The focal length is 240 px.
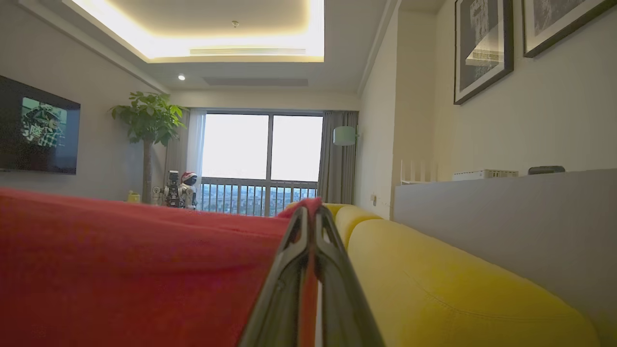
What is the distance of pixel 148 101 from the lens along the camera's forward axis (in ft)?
8.56

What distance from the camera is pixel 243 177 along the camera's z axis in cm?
355.4

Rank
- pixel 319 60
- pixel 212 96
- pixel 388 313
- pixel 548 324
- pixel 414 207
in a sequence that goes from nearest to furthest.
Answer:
pixel 548 324
pixel 388 313
pixel 414 207
pixel 319 60
pixel 212 96

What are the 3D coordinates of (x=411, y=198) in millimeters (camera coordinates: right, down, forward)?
(549, 137, 1282)

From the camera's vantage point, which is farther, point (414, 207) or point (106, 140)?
point (106, 140)

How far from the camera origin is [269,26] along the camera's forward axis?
2.34 metres

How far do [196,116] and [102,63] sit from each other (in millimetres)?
1263

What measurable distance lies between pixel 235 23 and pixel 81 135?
183.8 cm

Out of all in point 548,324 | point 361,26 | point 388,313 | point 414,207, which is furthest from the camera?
point 361,26

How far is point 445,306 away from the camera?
393 mm

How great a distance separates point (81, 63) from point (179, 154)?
1455 mm

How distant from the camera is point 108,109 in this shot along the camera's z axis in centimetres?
249.5

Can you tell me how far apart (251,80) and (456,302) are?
3306 mm

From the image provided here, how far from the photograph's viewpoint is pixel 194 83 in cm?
327.9

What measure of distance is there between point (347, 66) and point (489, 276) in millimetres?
2856

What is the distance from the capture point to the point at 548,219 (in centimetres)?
46.8

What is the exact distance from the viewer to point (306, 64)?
2.82 metres

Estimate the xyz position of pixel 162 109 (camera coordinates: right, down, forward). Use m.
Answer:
(-1.638, -0.718, 2.663)

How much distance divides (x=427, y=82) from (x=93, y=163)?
10.369ft

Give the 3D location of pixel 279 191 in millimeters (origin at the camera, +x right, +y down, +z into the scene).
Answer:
(-416, 268, 3478)

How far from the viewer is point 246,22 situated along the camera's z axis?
2.30 metres

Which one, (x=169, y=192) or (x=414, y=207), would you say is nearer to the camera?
(x=414, y=207)
